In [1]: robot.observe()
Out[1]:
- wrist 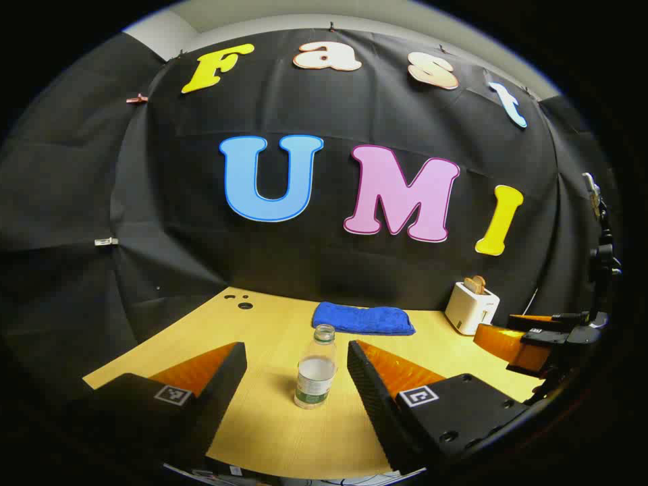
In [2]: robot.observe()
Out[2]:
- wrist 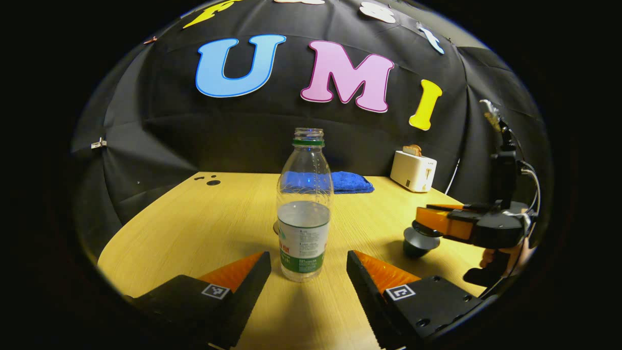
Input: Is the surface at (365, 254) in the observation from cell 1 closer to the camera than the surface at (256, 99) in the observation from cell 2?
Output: no
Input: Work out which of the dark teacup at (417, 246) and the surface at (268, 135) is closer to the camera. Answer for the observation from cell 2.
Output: the dark teacup at (417, 246)
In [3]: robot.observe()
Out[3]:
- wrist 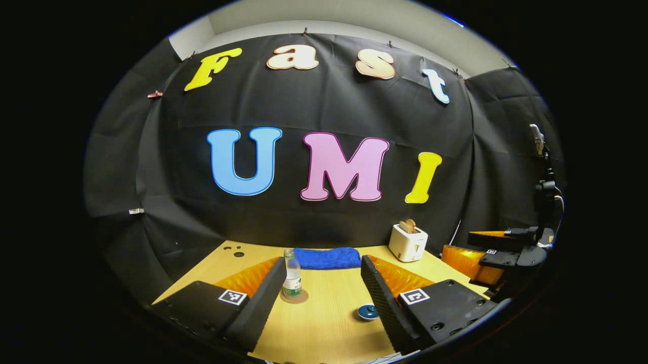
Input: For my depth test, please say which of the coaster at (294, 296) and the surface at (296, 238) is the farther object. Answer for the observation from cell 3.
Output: the surface at (296, 238)
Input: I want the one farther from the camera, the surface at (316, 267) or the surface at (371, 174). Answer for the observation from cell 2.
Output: the surface at (371, 174)
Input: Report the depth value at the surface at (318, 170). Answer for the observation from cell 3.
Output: 24.4 in
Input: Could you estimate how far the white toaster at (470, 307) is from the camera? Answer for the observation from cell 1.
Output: 22.6 in
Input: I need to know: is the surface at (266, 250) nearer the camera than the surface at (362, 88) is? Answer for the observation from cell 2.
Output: yes
